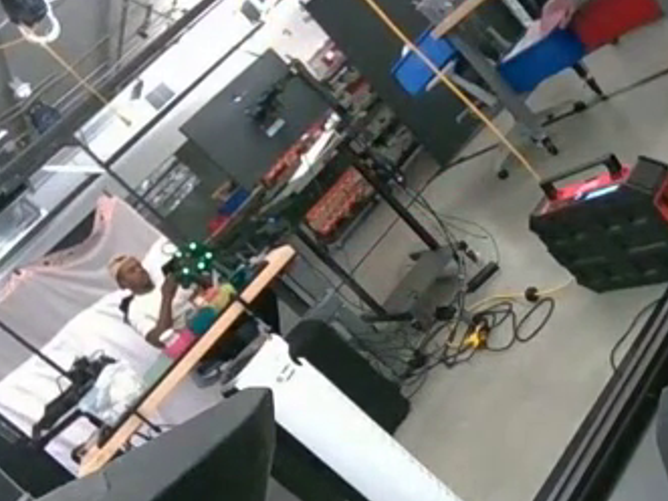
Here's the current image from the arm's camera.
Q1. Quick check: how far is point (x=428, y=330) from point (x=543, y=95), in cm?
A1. 221.6

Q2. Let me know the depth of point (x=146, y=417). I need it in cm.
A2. 256.0

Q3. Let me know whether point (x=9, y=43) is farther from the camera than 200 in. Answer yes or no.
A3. No.

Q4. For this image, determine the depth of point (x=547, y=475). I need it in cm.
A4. 180.4

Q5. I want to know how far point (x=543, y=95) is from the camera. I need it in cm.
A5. 454.9

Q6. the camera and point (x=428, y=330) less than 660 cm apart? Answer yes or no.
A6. Yes.

